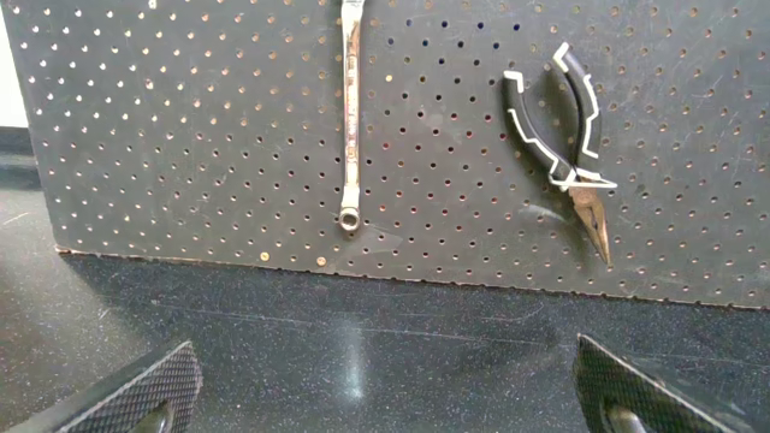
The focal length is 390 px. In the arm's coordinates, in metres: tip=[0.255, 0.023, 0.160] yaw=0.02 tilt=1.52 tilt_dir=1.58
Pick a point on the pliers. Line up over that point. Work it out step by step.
Pliers: at (579, 181)
Going straight down, the gripper lands: below the image
Error right in the image ≈ 0.142 m
Error up in the image ≈ 0.213 m
Image right, in the arm's axes = (cos(yaw), sin(yaw)) = (cos(0.02), sin(0.02)) = (1.000, 0.020)
Image up, in the arm's axes = (-sin(yaw), cos(yaw)) = (-0.020, 1.000)
Move = error right × image right + error up × image up = 0.142 × (1.000, 0.020) + 0.213 × (-0.020, 1.000) = (0.138, 0.216) m
New position = tip + move = (0.255, 0.023) + (0.138, 0.216) = (0.393, 0.239) m
Length of the move = √(0.138² + 0.216²) = 0.256 m
Lined up to begin with (within 0.02 m)? 0.256 ≥ 0.02, so no
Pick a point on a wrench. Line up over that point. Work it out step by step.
Wrench: at (349, 31)
Going straight down, the gripper lands: below the image
Error right in the image ≈ -0.037 m
Error up in the image ≈ 0.243 m
Image right, in the arm's axes = (cos(yaw), sin(yaw)) = (cos(0.02), sin(0.02)) = (1.000, 0.020)
Image up, in the arm's axes = (-sin(yaw), cos(yaw)) = (-0.020, 1.000)
Move = error right × image right + error up × image up = -0.037 × (1.000, 0.020) + 0.243 × (-0.020, 1.000) = (-0.042, 0.242) m
New position = tip + move = (0.255, 0.023) + (-0.042, 0.242) = (0.213, 0.265) m
Length of the move = √((-0.042)² + 0.242²) = 0.246 m
Lined up to begin with (within 0.02 m)? 0.246 ≥ 0.02, so no
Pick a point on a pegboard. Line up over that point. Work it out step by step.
Pegboard: at (183, 90)
Going straight down, the gripper lands: below the image
Error right in the image ≈ -0.174 m
Error up in the image ≈ 0.251 m
Image right, in the arm's axes = (cos(yaw), sin(yaw)) = (cos(0.02), sin(0.02)) = (1.000, 0.020)
Image up, in the arm's axes = (-sin(yaw), cos(yaw)) = (-0.020, 1.000)
Move = error right × image right + error up × image up = -0.174 × (1.000, 0.020) + 0.251 × (-0.020, 1.000) = (-0.179, 0.248) m
New position = tip + move = (0.255, 0.023) + (-0.179, 0.248) = (0.076, 0.271) m
Length of the move = √((-0.179)² + 0.248²) = 0.306 m
Lined up to begin with (within 0.02 m)? 0.306 ≥ 0.02, so no
